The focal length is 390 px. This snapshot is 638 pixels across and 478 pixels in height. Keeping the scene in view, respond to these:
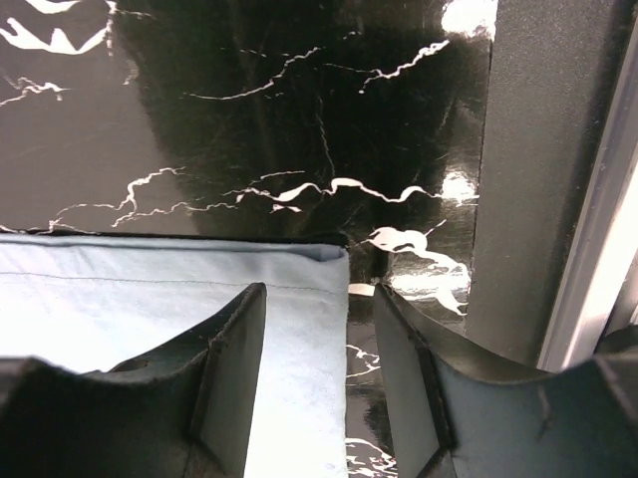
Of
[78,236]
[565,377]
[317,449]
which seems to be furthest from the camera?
[317,449]

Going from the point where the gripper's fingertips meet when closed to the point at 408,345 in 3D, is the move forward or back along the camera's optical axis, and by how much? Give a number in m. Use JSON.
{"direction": "back", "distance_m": 0.057}

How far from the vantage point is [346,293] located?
0.524 ft

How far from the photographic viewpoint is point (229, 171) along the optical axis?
134 millimetres

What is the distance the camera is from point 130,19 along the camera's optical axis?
0.359 feet

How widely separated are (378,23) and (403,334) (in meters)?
0.082

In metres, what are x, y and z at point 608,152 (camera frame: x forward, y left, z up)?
(0.116, -0.086, 0.027)

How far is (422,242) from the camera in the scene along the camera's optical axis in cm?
14.2

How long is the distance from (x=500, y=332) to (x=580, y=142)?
8.3 cm

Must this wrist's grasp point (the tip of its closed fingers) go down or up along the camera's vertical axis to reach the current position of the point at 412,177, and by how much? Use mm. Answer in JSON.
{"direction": "up", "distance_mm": 41}

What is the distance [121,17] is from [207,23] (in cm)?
2.5

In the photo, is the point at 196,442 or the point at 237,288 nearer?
the point at 196,442

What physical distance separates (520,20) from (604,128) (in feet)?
0.136

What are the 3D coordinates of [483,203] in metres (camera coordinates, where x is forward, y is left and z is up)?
(0.129, -0.054, 0.013)

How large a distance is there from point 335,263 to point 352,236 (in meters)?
0.014

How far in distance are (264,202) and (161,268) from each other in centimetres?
5.8

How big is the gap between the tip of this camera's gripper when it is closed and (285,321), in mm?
33

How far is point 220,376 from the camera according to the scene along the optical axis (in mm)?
87

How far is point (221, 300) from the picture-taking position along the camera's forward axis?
17.0cm

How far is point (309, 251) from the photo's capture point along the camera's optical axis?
0.491 feet

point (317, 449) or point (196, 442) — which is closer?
point (196, 442)

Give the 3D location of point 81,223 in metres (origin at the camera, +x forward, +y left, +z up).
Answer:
(0.157, 0.098, 0.008)

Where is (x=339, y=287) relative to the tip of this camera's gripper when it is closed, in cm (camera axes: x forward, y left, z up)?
(0.9, -0.8, 0.2)

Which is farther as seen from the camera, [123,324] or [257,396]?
[257,396]

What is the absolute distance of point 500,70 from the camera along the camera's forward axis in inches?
4.18

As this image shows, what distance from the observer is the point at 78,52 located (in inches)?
4.59

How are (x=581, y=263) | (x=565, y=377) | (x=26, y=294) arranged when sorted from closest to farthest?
1. (x=565, y=377)
2. (x=581, y=263)
3. (x=26, y=294)
